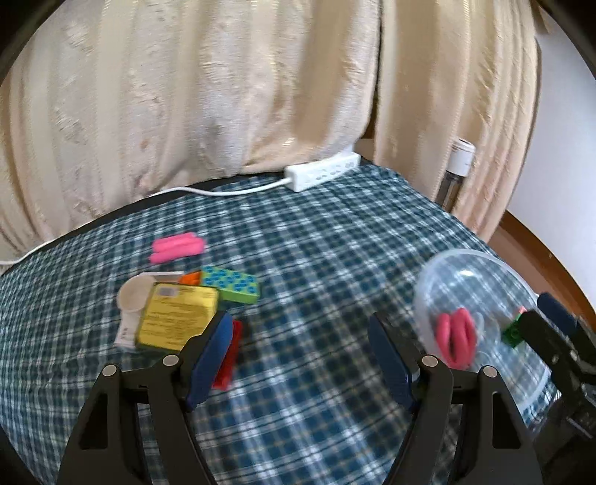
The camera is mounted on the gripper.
From the lens, the white round lid at <134, 297> is about 18.5 cm away.
The scene depth at the yellow box at <175, 317> is 15.4 cm.
The surface at <318, 366> lies at roughly 18.8 cm from the camera.
The straight-line distance between the yellow box at <175, 317> and the white round lid at <134, 297> is 7.7 cm.
The distance between the lens and the white power strip at <322, 172> is 42.5 cm.
Along the camera's viewing axis, the green studded brick at <233, 285> is 22.2 cm out.
From where the picture was taken, the surface at <255, 188> is about 38.2 cm away.
The distance between the lens and the surface at <321, 304> is 23.6 cm.
